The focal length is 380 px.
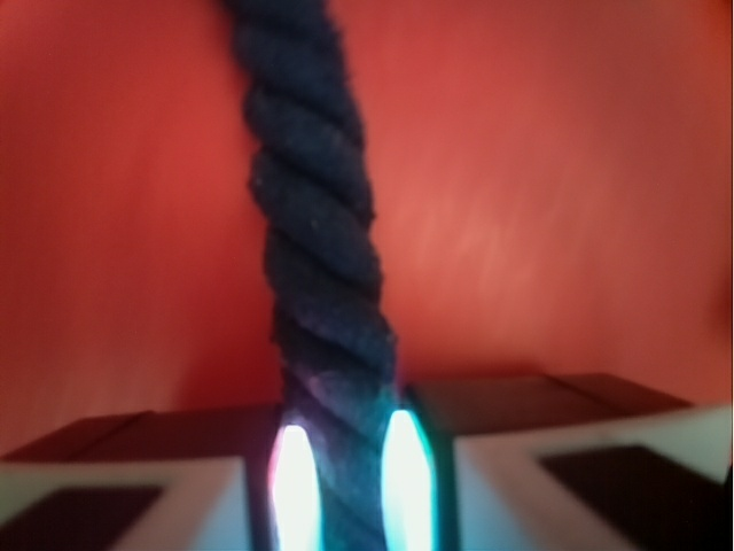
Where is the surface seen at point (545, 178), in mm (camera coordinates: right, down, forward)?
(36, -19, 67)

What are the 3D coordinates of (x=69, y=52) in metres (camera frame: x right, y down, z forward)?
(-0.055, -0.045, 0.068)

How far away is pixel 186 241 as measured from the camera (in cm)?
7.0

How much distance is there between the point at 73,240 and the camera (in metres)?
0.071

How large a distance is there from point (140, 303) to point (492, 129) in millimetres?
73

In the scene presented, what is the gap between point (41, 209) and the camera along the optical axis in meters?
0.070

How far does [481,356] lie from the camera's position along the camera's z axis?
0.070m

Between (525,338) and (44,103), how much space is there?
0.104 meters

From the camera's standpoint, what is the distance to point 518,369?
0.227 feet

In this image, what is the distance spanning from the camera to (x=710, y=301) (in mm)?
67

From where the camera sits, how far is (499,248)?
0.224 feet

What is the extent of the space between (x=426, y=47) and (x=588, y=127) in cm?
3.3

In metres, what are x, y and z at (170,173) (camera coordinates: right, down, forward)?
(-0.033, -0.020, 0.069)

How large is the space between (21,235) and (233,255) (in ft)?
0.148

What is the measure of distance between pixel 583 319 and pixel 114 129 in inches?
3.75

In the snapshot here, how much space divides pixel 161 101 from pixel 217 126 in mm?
12

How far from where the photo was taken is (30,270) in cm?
7.1

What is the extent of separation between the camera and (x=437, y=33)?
0.066m
